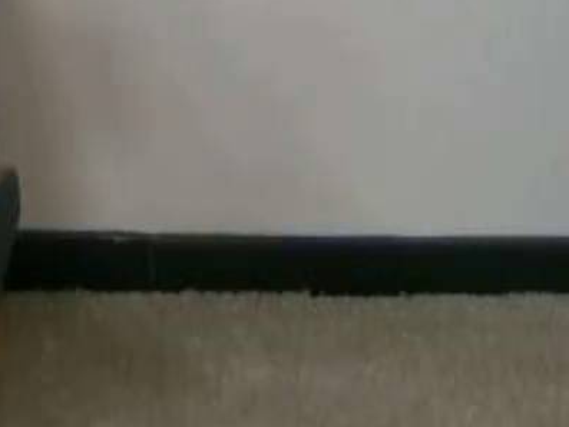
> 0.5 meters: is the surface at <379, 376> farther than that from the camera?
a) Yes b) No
a
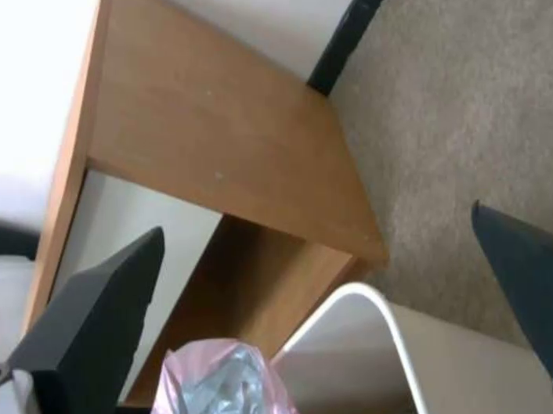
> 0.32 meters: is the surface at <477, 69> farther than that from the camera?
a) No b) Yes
b
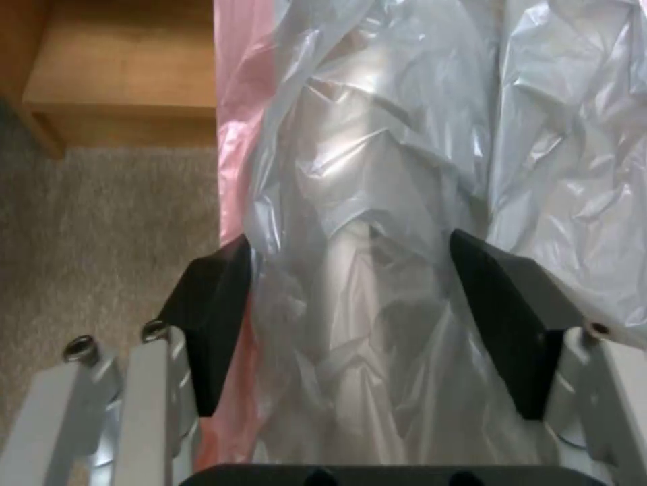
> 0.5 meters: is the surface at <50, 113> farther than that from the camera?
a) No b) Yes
a
